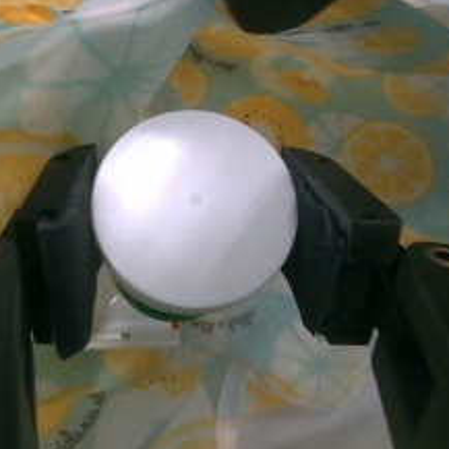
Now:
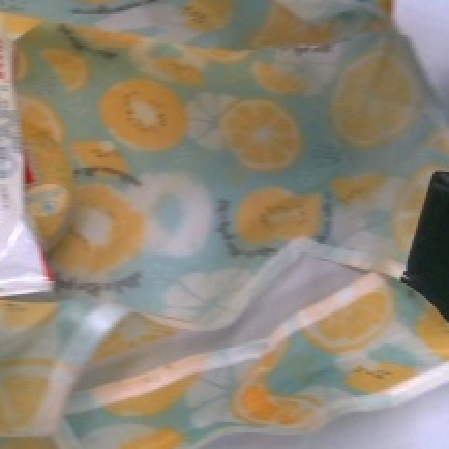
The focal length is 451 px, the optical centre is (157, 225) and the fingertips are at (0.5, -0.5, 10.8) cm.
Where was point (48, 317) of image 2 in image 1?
[194, 385]
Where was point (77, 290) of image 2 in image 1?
[193, 325]
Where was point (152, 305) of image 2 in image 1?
[264, 349]
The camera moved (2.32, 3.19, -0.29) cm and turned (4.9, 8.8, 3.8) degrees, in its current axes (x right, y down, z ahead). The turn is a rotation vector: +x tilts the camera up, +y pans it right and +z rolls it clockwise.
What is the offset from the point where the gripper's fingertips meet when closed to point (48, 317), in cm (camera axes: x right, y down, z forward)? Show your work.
Match in image 1: (194, 385)
Lens distortion: small
With the camera's turn undone = (194, 385) rotated by (-4.9, -8.8, -3.8) degrees = (137, 429)
Shift in y = 429 - 317 = 112 px
Pixels from centre = 429 - 225 = 204 px
Depth = (focal length × move down - pixels from centre × move ahead) / shift = (451 × 3.19 - 204 × (-0.29)) / 112 = (1438.69 - (-59.16)) / 112 = 1497.85 / 112 = 13.4 cm
Right of the camera = (x - centre x) × depth / focal length = (48 - 157) × 13.4 / 451 = -3.2 cm
Down from the camera = (y - centre y) × depth / focal length = (317 - 225) × 13.4 / 451 = 2.7 cm
Offset = (right, down, depth) - fingertips = (-3.2, 2.7, 13.4) - (0.5, -0.5, 10.8) = (-3.7, 3.2, 2.6) cm
Between the fingers? no
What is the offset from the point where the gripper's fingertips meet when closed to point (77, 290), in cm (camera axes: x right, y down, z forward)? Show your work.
Match in image 1: (193, 325)
Lens distortion: small
With the camera's turn undone = (193, 325) rotated by (-4.9, -8.8, -3.8) degrees = (132, 366)
Shift in y = 366 - 290 = 76 px
Pixels from centre = 366 - 225 = 141 px
Depth = (focal length × move down - pixels from centre × move ahead) / shift = (451 × 3.19 - 141 × (-0.29)) / 76 = (1438.69 - (-40.89)) / 76 = 1479.58 / 76 = 19.5 cm
Right of the camera = (x - centre x) × depth / focal length = (77 - 157) × 19.5 / 451 = -3.5 cm
Down from the camera = (y - centre y) × depth / focal length = (290 - 225) × 19.5 / 451 = 2.8 cm
Offset = (right, down, depth) - fingertips = (-3.5, 2.8, 19.5) - (0.5, -0.5, 10.8) = (-4.0, 3.3, 8.7) cm
Between the fingers? no
